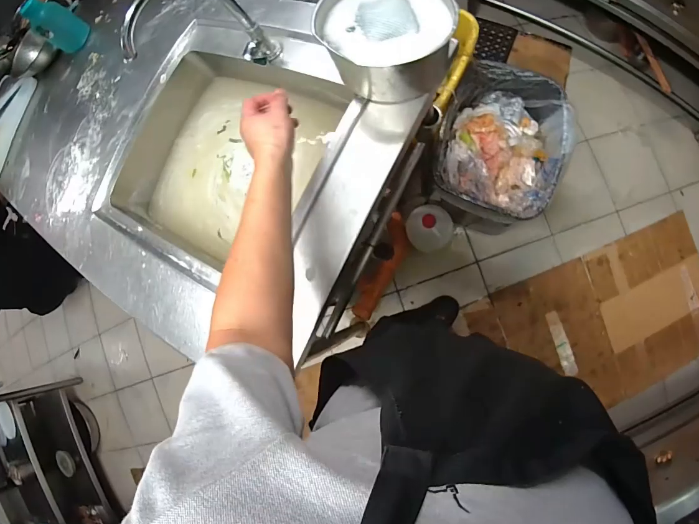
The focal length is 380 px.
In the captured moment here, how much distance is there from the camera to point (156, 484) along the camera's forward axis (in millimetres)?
156

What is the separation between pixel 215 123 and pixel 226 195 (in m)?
0.171

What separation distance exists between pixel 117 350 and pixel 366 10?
1889 mm

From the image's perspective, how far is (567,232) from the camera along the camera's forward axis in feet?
4.072

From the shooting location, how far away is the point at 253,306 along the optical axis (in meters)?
0.355

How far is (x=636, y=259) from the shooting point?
1157mm

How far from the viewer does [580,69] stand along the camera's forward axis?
1.246 meters

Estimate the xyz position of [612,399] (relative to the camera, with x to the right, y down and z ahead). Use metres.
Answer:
(1.005, 0.518, 1.150)

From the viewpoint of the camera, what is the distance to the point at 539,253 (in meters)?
1.244

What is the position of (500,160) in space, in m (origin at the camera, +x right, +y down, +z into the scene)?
(0.378, -0.263, 0.901)

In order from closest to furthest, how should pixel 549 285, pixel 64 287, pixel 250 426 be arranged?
pixel 250 426
pixel 549 285
pixel 64 287

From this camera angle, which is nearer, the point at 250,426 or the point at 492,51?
the point at 250,426

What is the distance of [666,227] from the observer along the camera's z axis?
1.149 metres

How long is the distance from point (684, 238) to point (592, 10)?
1.030 meters

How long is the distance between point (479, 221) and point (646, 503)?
1198mm

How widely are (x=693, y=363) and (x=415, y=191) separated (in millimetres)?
1332

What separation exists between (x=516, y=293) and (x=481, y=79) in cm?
74.3

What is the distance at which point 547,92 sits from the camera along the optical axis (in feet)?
2.753

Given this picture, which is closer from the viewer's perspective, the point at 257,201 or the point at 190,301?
the point at 257,201

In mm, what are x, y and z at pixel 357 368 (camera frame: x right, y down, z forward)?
(6, 91, 320)

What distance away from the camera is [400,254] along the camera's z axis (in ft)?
4.182

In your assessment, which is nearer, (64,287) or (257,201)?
(257,201)

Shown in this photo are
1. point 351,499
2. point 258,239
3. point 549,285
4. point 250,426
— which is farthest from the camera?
point 549,285
